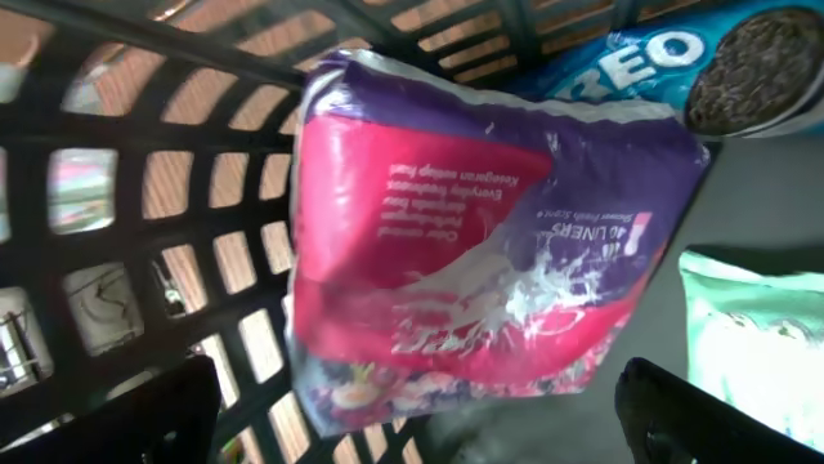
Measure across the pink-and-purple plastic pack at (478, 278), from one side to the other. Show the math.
Physical span: about 11.2 cm
Edge pixels: (456, 405), (512, 95)
Apparent span = sqrt((512 - 456)^2 + (405 - 95)^2) = 315 px
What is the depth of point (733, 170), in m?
0.175
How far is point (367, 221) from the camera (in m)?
0.115
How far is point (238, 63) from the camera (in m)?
0.113
